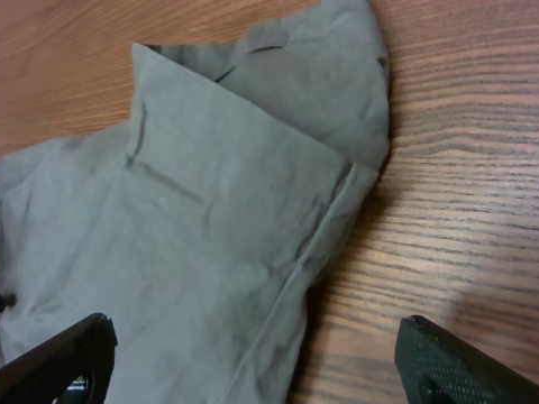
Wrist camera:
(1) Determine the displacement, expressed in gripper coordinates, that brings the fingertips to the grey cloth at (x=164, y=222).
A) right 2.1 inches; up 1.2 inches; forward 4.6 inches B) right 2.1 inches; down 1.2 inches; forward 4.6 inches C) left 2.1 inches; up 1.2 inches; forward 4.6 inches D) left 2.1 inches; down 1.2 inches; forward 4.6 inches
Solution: D)
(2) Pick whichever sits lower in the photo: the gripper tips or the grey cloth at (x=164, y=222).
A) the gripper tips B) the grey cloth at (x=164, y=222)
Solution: A)
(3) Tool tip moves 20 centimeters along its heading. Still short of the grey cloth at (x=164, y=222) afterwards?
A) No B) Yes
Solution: A)
